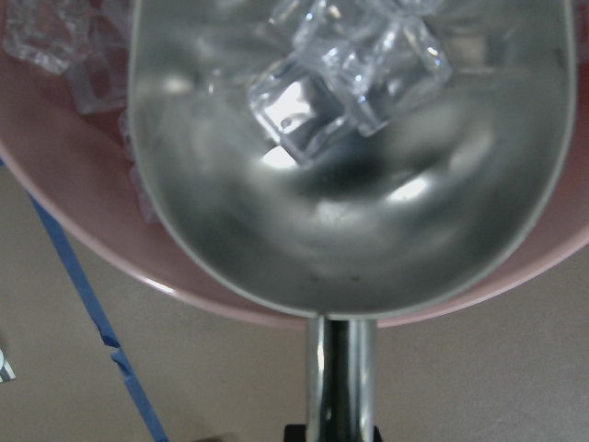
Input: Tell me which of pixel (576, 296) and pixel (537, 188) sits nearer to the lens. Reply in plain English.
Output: Of pixel (576, 296) and pixel (537, 188), the shallower in depth is pixel (537, 188).
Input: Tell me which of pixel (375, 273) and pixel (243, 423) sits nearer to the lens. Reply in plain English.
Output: Of pixel (375, 273) and pixel (243, 423), the shallower in depth is pixel (375, 273).
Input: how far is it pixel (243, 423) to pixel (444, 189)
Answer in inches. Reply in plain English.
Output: Pixel (243, 423) and pixel (444, 189) sit about 8.3 inches from each other.
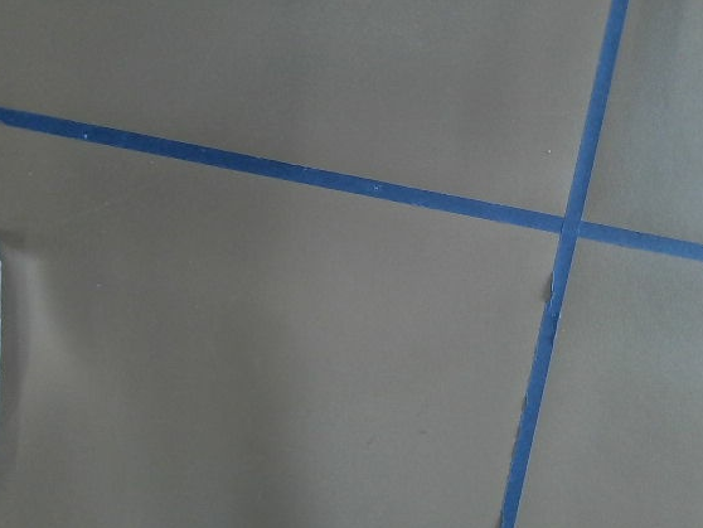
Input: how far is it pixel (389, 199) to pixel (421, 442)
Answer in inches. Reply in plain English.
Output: Pixel (389, 199) and pixel (421, 442) sit about 5.8 inches from each other.
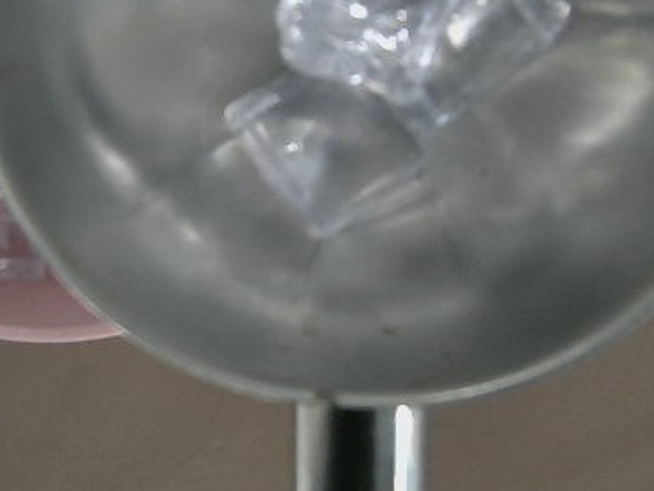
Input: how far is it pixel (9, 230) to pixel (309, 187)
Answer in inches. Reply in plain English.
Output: Pixel (9, 230) and pixel (309, 187) sit about 5.8 inches from each other.
